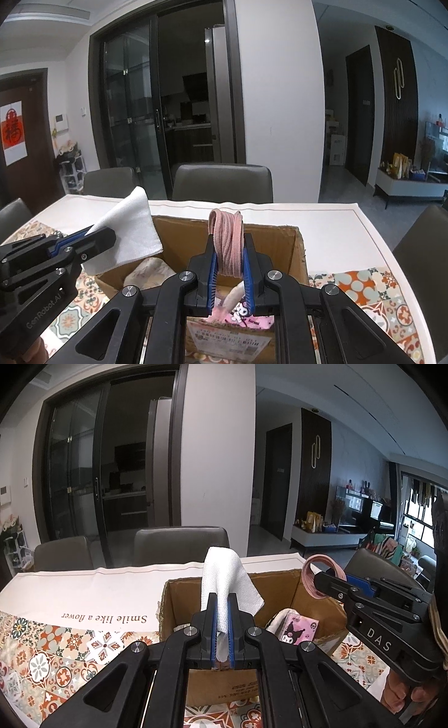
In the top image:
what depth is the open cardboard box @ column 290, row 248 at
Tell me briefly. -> The open cardboard box @ column 290, row 248 has a depth from the camera of 0.24 metres.
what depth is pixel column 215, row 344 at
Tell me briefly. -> Pixel column 215, row 344 has a depth from the camera of 0.14 metres.
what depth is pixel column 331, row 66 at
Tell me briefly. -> Pixel column 331, row 66 has a depth from the camera of 2.68 metres.
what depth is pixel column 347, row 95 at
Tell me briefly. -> Pixel column 347, row 95 has a depth from the camera of 2.61 metres.
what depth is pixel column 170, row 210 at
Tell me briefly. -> Pixel column 170, row 210 has a depth from the camera of 0.60 metres.
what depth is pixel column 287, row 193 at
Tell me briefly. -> Pixel column 287, row 193 has a depth from the camera of 1.43 metres.
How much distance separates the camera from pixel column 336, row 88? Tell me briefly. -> Seen from the camera, pixel column 336, row 88 lies at a depth of 2.71 metres.
